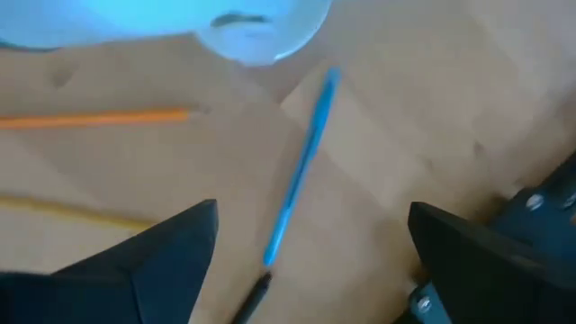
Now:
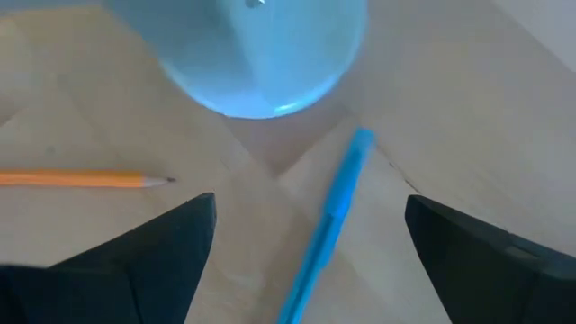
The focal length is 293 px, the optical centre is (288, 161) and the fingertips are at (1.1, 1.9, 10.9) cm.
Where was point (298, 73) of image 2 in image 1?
[290, 30]
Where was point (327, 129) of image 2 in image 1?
[309, 68]
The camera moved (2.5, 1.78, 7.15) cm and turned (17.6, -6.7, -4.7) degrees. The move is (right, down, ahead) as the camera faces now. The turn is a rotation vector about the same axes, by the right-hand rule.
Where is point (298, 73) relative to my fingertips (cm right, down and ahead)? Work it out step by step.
Match in image 1: (290, 30)
Lens distortion: small
With the camera's turn undone = (290, 30) rotated by (-17.6, 6.7, 4.7) degrees = (330, 129)
Shift in y = 129 − 73 = 56 px
Pixels from centre = 129 − 161 = -32 px
Depth = (focal length × move down − pixels from centre × move ahead) / shift = (293 × 1.78 − (-32) × 7.15) / 56 = (521.54 − (-228.8)) / 56 = 750.34 / 56 = 13.4 cm
Right of the camera = (x − centre x) × depth / focal length = (298 − 288) × 13.4 / 293 = 0.5 cm
Down from the camera = (y − centre y) × depth / focal length = (73 − 161) × 13.4 / 293 = -4.0 cm
Offset = (right, down, depth) − fingertips = (0.5, -4.0, 13.4) − (1.1, 1.9, 10.9) = (-0.6, -5.9, 2.5) cm
Would the fingertips close on that exact spot? no
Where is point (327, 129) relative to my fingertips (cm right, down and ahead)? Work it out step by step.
Match in image 1: (309, 68)
Lens distortion: small
With the camera's turn undone = (309, 68) rotated by (-17.6, 6.7, 4.7) degrees = (346, 164)
Shift in y = 164 − 129 = 35 px
Pixels from centre = 164 − 161 = 3 px
Depth = (focal length × move down − pixels from centre × move ahead) / shift = (293 × 1.78 − 3 × 7.15) / 35 = (521.54 − 21.45) / 35 = 500.09 / 35 = 14.3 cm
Right of the camera = (x − centre x) × depth / focal length = (327 − 288) × 14.3 / 293 = 1.9 cm
Down from the camera = (y − centre y) × depth / focal length = (129 − 161) × 14.3 / 293 = -1.6 cm
Offset = (right, down, depth) − fingertips = (1.9, -1.6, 14.3) − (1.1, 1.9, 10.9) = (0.8, -3.5, 3.4) cm
Would the fingertips close on that exact spot? no
